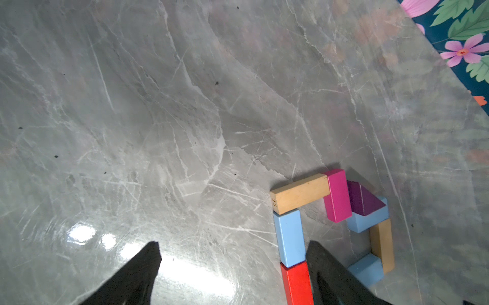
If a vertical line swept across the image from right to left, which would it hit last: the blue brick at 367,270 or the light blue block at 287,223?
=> the light blue block
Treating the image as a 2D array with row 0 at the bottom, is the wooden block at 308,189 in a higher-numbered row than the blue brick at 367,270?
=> yes
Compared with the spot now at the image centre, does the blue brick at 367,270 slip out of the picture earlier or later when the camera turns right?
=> later
